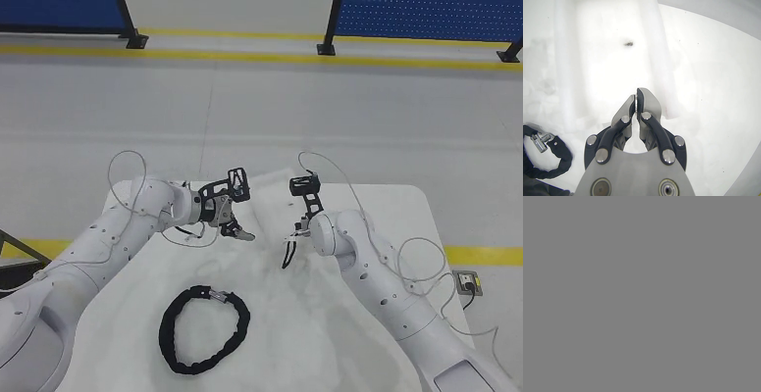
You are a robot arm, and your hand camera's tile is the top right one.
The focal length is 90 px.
What's the distance from my viewpoint to pixel (667, 81)? Answer in a sentence.
The camera sees pixel (667, 81) at a depth of 197 mm.
i need the depth for pixel (553, 68)
Answer in a sentence.
Pixel (553, 68) sits 200 mm from the camera.
Is pixel (716, 134) nearer the camera than the small silver key at (635, 103), or is it the reverse? Answer in a sentence.
Out of pixel (716, 134) and the small silver key at (635, 103), closest to the camera is the small silver key at (635, 103).
Distance of pixel (612, 105) from the lens? Answer in a sentence.
Pixel (612, 105) appears at a camera distance of 200 mm.
Estimate how far from the lens pixel (586, 144) is. Answer in a sentence.
From the lens, pixel (586, 144) is about 71 mm away.
how far is it the small silver key at (635, 103) to pixel (667, 81)
Answer in a sentence.
The straight-line distance between the small silver key at (635, 103) and pixel (667, 81) is 117 mm.
